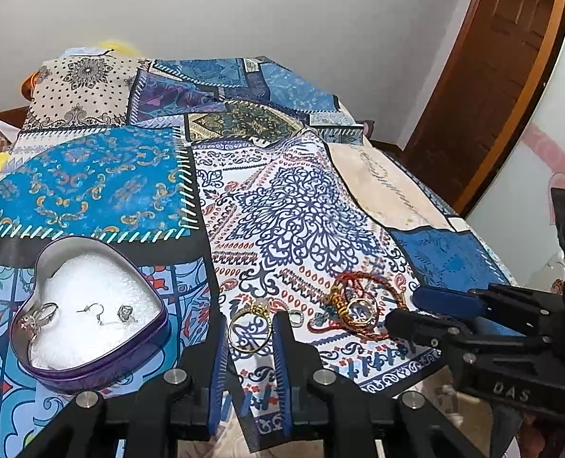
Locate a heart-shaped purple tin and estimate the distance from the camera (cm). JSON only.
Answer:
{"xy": [99, 360], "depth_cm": 11.6}

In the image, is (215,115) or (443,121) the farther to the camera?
(443,121)

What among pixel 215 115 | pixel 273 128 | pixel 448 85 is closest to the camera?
pixel 215 115

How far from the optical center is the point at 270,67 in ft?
2.494

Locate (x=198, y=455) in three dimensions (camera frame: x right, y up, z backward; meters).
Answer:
(-0.035, -0.103, -0.099)

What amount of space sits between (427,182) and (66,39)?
2.358m

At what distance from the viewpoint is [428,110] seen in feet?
6.142

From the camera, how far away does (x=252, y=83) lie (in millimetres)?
710

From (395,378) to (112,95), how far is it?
2.012 feet

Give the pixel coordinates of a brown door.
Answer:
(502, 62)

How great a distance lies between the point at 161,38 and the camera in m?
1.080

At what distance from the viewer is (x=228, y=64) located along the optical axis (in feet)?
2.453

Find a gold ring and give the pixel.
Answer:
(248, 334)

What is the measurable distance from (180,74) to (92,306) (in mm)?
656

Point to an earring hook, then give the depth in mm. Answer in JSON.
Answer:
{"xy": [94, 313], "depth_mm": 145}

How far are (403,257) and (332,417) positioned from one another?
20.2 centimetres

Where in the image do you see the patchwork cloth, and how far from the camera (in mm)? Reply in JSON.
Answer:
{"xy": [284, 209], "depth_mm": 233}

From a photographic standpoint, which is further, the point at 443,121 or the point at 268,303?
the point at 443,121

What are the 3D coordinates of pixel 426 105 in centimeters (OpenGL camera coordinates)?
(110.7, 94.5, -188.4)

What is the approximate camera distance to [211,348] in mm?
89

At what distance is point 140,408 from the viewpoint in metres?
0.057

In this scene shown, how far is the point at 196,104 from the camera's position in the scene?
59.9 centimetres

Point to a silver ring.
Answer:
(37, 318)
